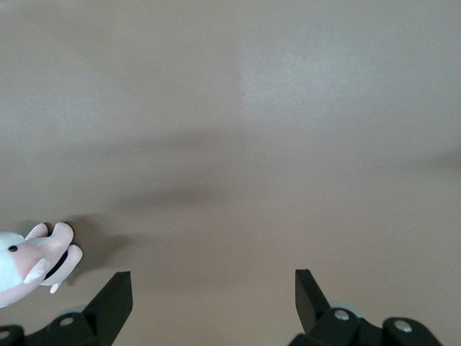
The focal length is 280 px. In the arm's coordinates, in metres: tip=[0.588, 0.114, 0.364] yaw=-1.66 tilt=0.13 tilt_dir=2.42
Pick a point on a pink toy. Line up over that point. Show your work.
Pink toy: at (37, 259)
Going straight down, the gripper lands at: (239, 163)
Offset right in the picture ~ -0.333 m
Offset up in the picture ~ -0.142 m
Picture right, in the arm's axes = (cos(yaw), sin(yaw)) = (cos(-1.66), sin(-1.66)) = (-0.089, -0.996)
Picture up, in the arm's axes = (-sin(yaw), cos(yaw)) = (0.996, -0.089)
Move = offset right * picture right + offset up * picture up = -0.333 * (-0.089, -0.996) + (-0.142) * (0.996, -0.089) = (-0.112, 0.344) m
Goal = tip + move = (0.588, 0.114) + (-0.112, 0.344) = (0.476, 0.458) m
Length of the move = sqrt((-0.112)**2 + 0.344**2) = 0.362 m
Lined up before the move (within 0.02 m)? 0.362 >= 0.02, so no
